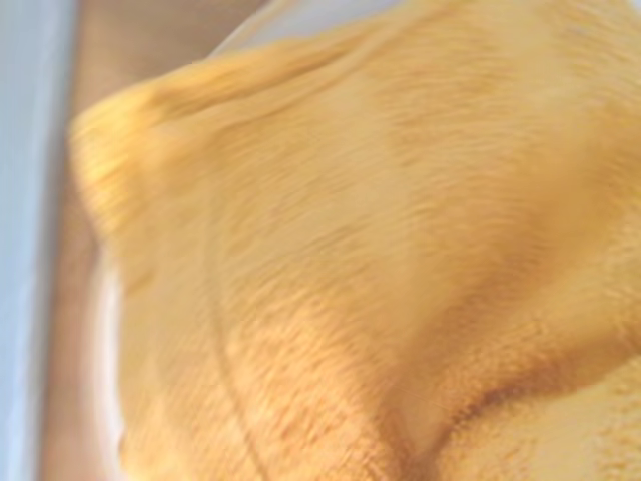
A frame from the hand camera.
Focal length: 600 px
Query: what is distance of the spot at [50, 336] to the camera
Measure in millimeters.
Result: 211 millimeters or so.
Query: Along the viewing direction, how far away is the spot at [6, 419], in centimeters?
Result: About 20.5 centimeters.
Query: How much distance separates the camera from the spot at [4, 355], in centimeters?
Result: The camera is 20.5 centimeters from the spot at [4, 355].
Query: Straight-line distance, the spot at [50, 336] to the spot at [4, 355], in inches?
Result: Somewhere around 0.6 inches.
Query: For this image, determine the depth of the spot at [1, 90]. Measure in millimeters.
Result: Maybe 202 millimeters.
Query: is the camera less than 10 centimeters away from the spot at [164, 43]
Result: No.
